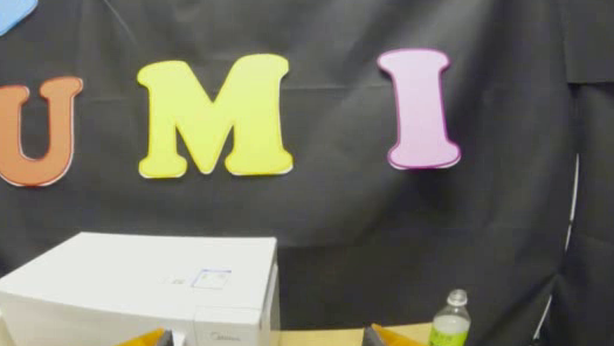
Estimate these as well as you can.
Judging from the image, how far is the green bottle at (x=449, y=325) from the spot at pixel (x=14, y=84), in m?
Roughly 1.169 m.
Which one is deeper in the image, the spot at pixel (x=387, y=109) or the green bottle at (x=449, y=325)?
That would be the spot at pixel (x=387, y=109).
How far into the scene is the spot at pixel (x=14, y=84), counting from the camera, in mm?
Around 759 mm.
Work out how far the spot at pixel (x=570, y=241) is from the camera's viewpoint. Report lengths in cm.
About 79.2 cm from the camera.
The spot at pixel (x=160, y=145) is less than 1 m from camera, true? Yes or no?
Yes.
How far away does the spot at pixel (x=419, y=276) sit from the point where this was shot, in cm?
Looks like 83.5 cm.
